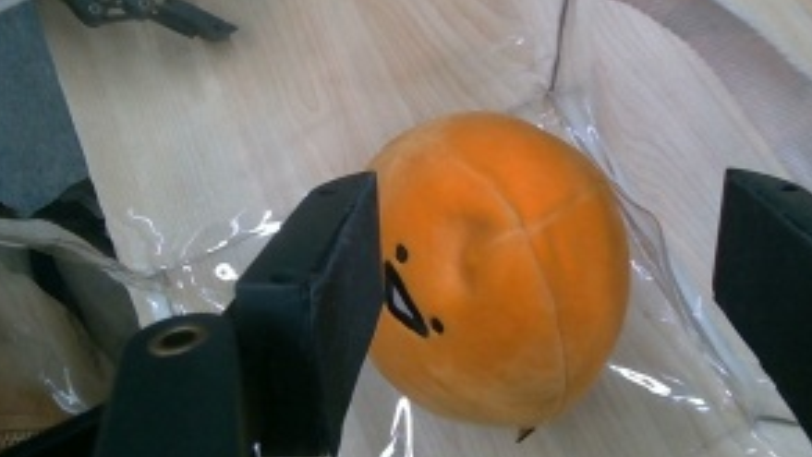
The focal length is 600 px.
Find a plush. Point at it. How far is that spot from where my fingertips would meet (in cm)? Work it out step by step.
Where the fingertips would meet: at (545, 203), depth: about 11.2 cm
Plush: at (505, 245), depth: about 18.8 cm
Forward = object depth - fingertip depth = 18.8 - 11.2 = 7.6 cm
Right of the fingertips: about -0.6 cm
Down from the fingertips: about 1.7 cm
Straight-line distance = sqrt(forward^2 + right^2 + down^2) = sqrt(7.6^2 + (-0.6)^2 + 1.7^2) = 7.8 cm
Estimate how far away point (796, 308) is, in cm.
8.0
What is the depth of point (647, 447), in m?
0.288
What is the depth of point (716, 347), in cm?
30.0
